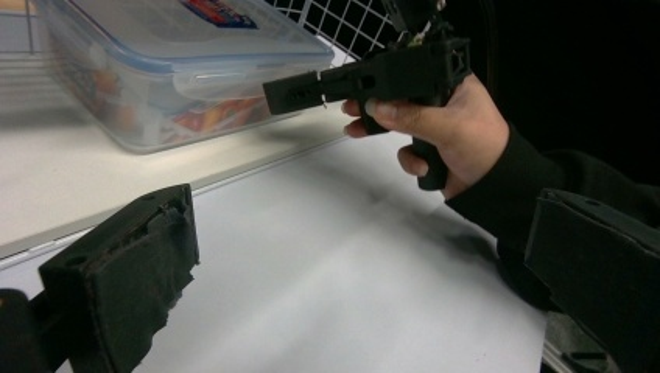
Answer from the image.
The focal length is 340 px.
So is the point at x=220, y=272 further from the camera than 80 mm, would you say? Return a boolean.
True
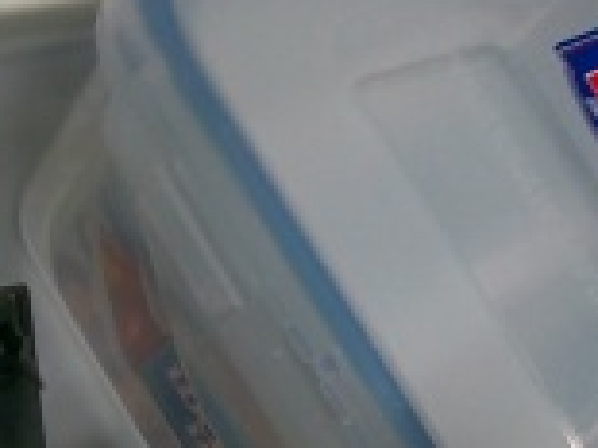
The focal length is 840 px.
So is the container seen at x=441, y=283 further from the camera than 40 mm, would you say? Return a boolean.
True
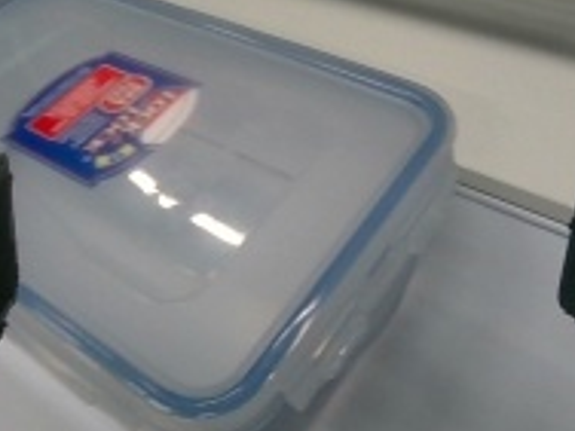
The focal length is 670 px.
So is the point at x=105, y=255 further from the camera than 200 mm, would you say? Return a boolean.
False
